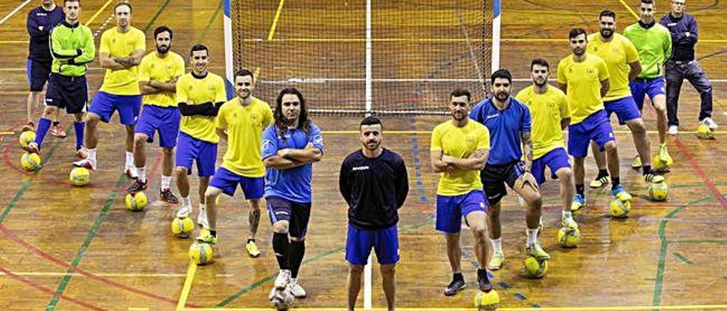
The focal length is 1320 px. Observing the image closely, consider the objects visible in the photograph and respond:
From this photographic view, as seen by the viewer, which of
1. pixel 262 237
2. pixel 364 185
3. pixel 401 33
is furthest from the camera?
pixel 401 33

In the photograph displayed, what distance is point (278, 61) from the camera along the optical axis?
23.1 metres

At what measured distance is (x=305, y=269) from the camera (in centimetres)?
1443

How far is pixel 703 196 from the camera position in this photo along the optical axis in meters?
16.5

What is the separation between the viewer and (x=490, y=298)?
13305 mm

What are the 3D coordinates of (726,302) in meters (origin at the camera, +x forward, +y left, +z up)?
(13.47, -3.71, -1.50)

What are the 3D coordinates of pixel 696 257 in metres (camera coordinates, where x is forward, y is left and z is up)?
(14.61, -3.70, -1.13)

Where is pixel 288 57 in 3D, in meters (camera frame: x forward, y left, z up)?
(23.31, 1.33, 1.75)

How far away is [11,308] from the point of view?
1339cm

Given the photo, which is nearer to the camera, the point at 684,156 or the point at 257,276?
the point at 257,276

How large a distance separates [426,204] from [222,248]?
282 cm

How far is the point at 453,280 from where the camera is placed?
45.2 feet

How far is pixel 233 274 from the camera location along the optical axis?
1427 centimetres

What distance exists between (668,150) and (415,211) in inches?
169

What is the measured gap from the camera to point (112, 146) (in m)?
18.7

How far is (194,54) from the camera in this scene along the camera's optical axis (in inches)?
579

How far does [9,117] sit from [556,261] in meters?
9.32

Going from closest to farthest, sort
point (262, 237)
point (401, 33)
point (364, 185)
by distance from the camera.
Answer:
point (364, 185) < point (262, 237) < point (401, 33)

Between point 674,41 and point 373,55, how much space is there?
21.6 ft

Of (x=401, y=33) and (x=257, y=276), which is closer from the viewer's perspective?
(x=257, y=276)

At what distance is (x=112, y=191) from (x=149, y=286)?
10.6ft

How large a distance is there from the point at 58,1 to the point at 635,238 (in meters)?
15.9

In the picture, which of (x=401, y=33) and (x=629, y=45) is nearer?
(x=629, y=45)
